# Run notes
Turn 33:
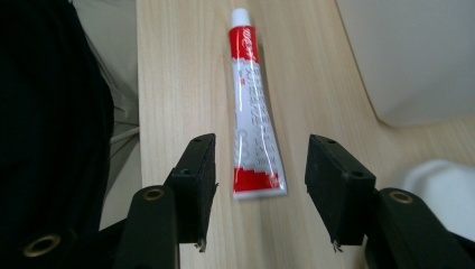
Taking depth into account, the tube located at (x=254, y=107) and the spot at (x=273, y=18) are 0.087 m apart.
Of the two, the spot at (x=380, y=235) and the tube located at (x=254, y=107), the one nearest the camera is the spot at (x=380, y=235).
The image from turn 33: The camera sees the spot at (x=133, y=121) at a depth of 0.299 m.
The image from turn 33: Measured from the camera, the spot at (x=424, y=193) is 0.133 m away.
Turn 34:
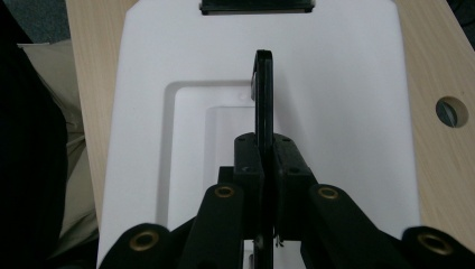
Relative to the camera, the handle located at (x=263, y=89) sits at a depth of 0.101 m.
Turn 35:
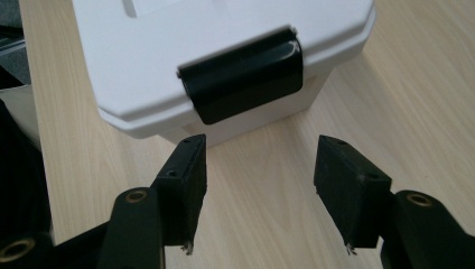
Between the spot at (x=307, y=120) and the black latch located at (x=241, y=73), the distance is 0.160 m.
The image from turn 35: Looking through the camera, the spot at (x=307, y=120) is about 0.275 m away.
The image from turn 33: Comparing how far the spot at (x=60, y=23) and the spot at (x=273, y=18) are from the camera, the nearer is the spot at (x=273, y=18).
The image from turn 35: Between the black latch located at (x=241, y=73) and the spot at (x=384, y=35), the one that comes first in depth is the black latch located at (x=241, y=73).
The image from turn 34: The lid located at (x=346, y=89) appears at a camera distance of 0.151 m.
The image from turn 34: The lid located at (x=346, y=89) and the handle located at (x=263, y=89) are 0.077 m apart.
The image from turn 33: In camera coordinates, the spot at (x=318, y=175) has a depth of 0.089 m.
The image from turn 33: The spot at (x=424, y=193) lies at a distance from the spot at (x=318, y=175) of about 0.087 m.
